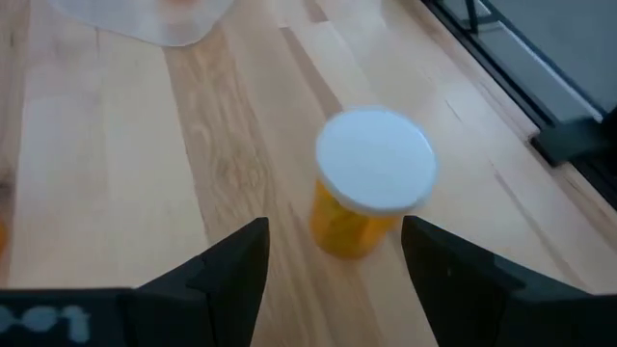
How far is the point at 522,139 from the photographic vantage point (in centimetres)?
22.4

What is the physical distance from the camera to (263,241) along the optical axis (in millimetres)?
96

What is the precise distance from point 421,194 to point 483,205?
4.03 inches

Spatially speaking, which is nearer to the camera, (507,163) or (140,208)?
(140,208)

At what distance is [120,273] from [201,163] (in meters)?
0.071

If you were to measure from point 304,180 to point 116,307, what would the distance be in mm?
154

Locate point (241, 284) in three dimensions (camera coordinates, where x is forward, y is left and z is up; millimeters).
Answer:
(77, 17, -27)

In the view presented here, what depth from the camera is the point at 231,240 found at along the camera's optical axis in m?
0.087

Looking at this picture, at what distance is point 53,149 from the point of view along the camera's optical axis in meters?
0.183

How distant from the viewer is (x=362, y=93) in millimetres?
231

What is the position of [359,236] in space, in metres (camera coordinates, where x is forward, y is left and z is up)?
(0.144, -0.022, -0.028)

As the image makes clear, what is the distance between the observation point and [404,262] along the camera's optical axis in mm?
169

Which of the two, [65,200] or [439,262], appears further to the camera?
[65,200]

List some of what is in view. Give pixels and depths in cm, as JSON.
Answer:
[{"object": "bottle", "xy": [374, 165], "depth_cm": 11.9}]

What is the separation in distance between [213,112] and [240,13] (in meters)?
0.110

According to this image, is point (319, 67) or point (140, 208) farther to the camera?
point (319, 67)

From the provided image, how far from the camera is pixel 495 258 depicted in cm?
7.2

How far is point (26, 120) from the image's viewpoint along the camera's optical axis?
0.626 feet
